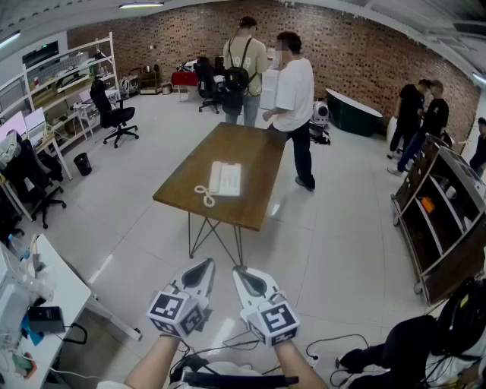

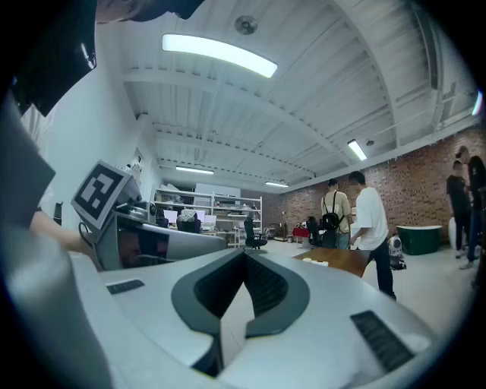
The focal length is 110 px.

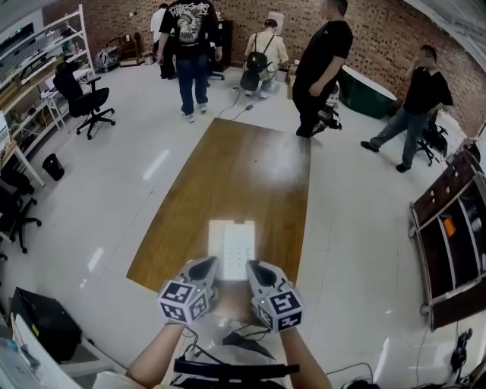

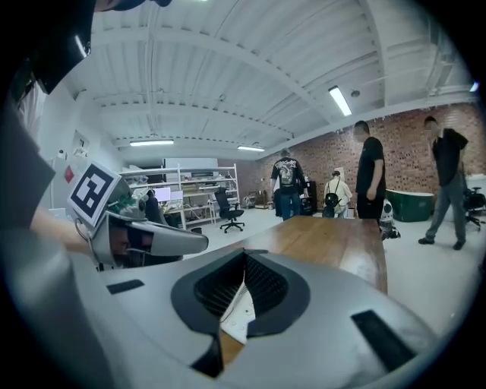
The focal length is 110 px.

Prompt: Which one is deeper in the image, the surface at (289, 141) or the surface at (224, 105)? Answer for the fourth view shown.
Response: surface at (289, 141)

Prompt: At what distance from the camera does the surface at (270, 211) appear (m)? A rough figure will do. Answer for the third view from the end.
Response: 5.4

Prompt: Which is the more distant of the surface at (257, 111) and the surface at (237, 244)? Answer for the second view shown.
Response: surface at (237, 244)

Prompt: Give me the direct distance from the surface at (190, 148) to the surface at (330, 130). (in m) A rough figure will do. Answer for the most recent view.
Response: 4.4

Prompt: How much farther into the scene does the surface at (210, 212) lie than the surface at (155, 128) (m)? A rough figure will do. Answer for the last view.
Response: 1.4

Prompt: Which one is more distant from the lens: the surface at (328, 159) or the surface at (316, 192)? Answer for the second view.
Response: surface at (316, 192)

